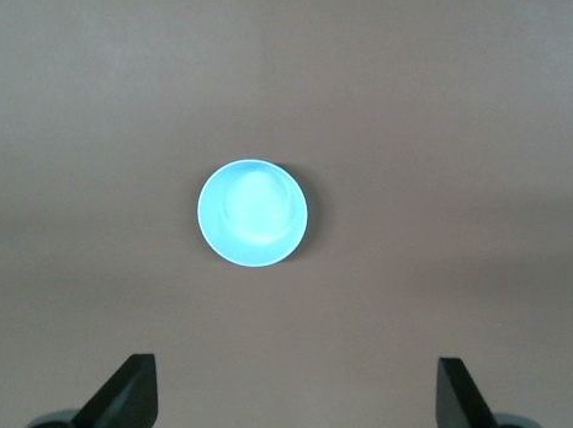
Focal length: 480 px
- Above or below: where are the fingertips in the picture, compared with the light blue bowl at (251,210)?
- below
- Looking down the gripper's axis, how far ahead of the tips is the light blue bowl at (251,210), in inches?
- approx. 15.7 inches
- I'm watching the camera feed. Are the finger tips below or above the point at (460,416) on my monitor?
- above
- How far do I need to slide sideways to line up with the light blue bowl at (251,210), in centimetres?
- 8.1 centimetres left
